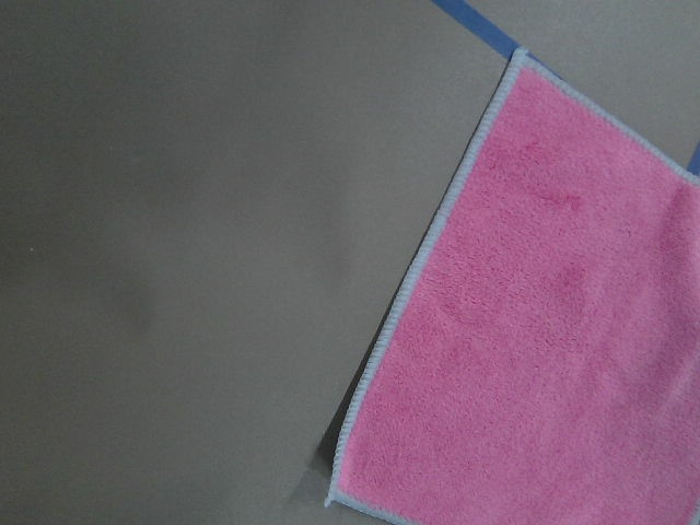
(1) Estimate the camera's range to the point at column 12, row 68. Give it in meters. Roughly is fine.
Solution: approximately 0.20m
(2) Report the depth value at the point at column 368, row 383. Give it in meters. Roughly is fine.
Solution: approximately 0.25m
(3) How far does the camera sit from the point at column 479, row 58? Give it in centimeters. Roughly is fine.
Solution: approximately 26cm
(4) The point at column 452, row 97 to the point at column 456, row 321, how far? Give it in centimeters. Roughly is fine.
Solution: approximately 11cm
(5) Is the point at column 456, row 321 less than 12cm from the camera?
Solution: no
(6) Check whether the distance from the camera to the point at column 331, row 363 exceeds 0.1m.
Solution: yes
